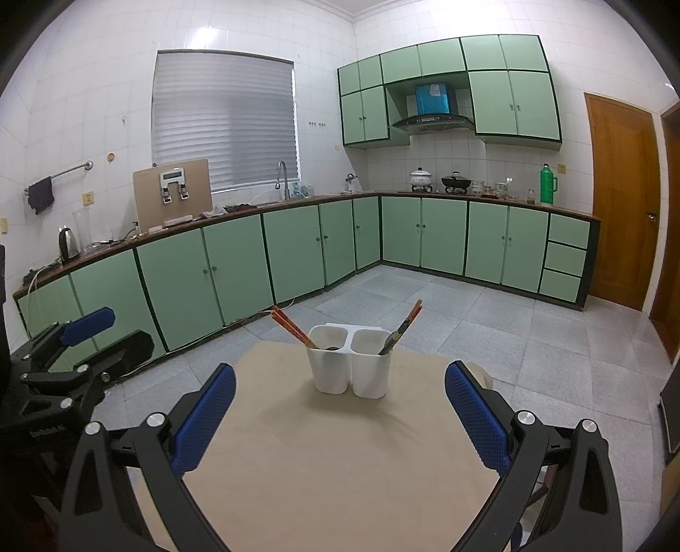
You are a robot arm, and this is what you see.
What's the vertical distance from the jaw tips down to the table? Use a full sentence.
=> To bring its tips level with the table, the hand must descend 29.5 centimetres.
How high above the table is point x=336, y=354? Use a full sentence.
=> Point x=336, y=354 is 11.4 centimetres above the table.
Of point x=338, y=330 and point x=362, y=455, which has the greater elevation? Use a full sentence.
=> The one that's higher is point x=338, y=330.
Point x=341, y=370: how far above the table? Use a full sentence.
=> Relative to the table, the height of point x=341, y=370 is 7.0 centimetres.
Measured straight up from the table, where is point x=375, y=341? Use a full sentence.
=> Point x=375, y=341 is 10.5 centimetres above the table.
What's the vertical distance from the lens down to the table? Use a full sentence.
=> The camera is 37.9 centimetres above the table.
